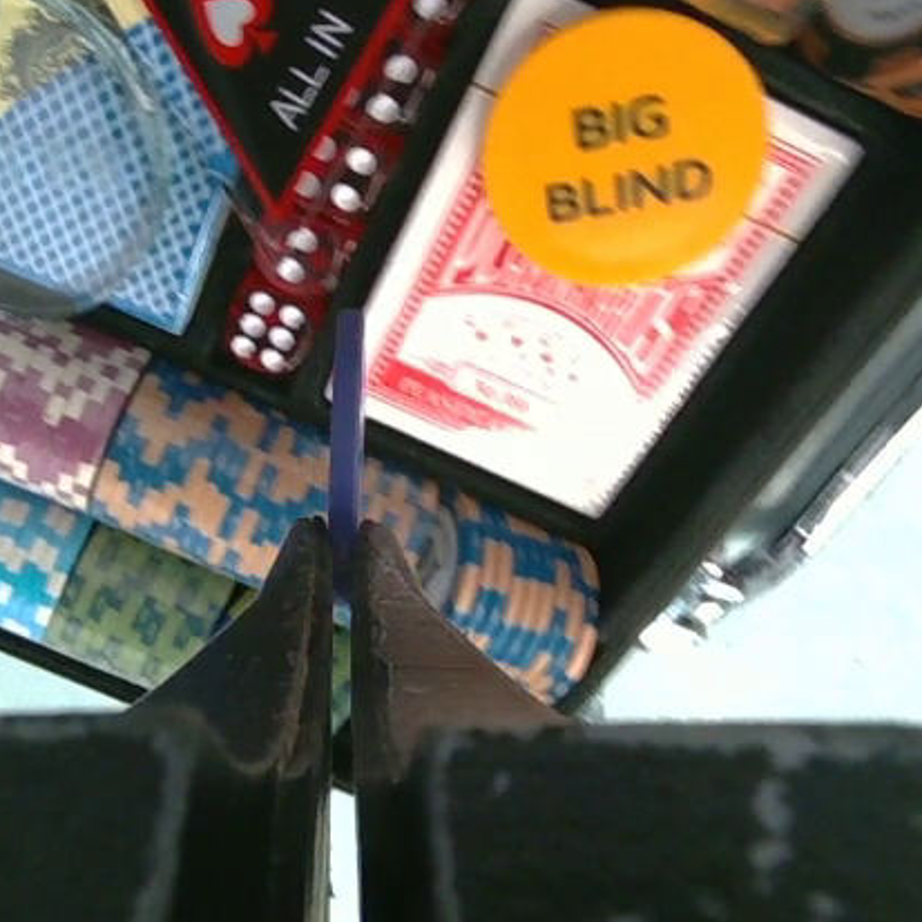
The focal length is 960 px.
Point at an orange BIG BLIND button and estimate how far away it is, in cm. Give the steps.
Pixel: (623, 143)
Opposite edges: (485, 147), (764, 147)
Size in pixels = 764 - 485 = 279 px
True size ~ 4.7 cm
Distance = focal length * true size / size in pixels = 960 * 4.7 / 279 = 16.2 cm
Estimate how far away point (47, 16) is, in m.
0.16
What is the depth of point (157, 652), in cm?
22.1
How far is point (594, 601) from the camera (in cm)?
20.8
